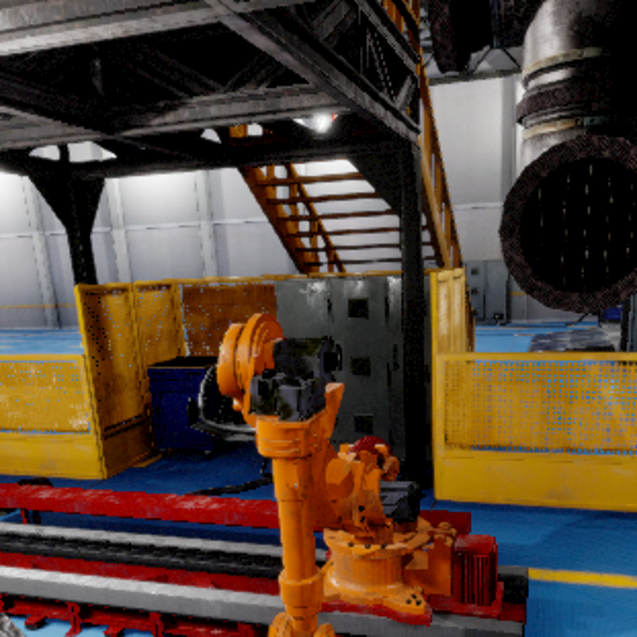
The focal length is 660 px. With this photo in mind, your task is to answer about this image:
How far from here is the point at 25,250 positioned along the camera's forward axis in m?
30.5

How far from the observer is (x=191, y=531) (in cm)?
600

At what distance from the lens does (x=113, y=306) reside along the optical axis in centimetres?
826

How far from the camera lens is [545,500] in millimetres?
6058

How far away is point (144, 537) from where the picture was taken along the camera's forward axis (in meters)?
4.97

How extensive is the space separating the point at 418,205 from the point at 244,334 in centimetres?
423

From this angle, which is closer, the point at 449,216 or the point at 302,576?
the point at 302,576

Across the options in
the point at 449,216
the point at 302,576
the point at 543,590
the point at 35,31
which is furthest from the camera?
the point at 449,216

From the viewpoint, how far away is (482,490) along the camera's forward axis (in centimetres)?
627

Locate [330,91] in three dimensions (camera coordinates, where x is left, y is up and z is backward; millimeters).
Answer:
(-95, 1331, -4354)

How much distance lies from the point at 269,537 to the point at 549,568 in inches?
97.1

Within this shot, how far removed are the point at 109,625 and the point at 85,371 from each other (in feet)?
12.9

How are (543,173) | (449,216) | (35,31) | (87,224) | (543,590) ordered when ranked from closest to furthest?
(543,173)
(35,31)
(543,590)
(87,224)
(449,216)

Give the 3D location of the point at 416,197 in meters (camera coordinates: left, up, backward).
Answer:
(-0.96, 1.09, -6.57)

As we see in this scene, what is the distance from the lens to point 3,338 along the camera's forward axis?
89.0 feet

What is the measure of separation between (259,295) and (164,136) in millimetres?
3146

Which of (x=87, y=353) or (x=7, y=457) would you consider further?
(x=7, y=457)

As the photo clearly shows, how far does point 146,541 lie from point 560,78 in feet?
13.4

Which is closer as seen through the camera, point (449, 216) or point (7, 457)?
point (7, 457)

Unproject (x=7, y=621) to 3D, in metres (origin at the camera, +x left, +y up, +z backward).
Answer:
(1.10, -1.08, -2.24)

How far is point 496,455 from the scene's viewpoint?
6.18m

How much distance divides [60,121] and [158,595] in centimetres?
329

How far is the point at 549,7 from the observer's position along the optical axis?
2.71 meters
